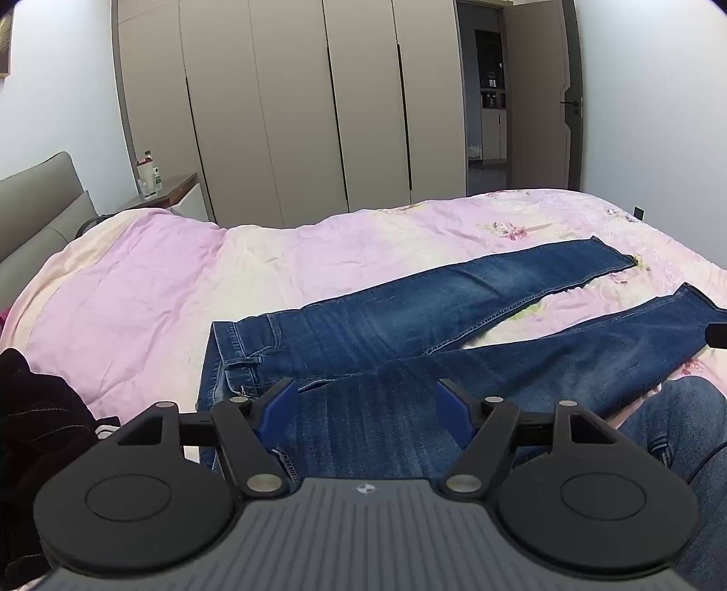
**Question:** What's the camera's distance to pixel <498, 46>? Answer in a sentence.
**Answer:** The z-distance from the camera to pixel <498, 46> is 3.51 metres.

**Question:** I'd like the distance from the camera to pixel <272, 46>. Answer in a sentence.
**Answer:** Pixel <272, 46> has a depth from the camera of 1.45 metres.

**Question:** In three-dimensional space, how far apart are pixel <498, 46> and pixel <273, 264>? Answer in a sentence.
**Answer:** Between pixel <498, 46> and pixel <273, 264>, the distance is 4.95 metres.

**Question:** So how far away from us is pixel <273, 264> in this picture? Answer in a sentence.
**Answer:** From the viewpoint of this photo, pixel <273, 264> is 0.80 metres away.

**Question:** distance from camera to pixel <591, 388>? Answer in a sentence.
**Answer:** The picture puts pixel <591, 388> at a depth of 0.38 metres.

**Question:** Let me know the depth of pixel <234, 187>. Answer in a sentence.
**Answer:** In this image, the depth of pixel <234, 187> is roughly 1.83 metres.

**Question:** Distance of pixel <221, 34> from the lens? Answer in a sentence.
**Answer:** Along the camera's viewing axis, pixel <221, 34> is 1.33 metres out.

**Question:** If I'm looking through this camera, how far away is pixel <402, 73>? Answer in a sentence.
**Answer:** The camera sees pixel <402, 73> at a depth of 1.69 metres.

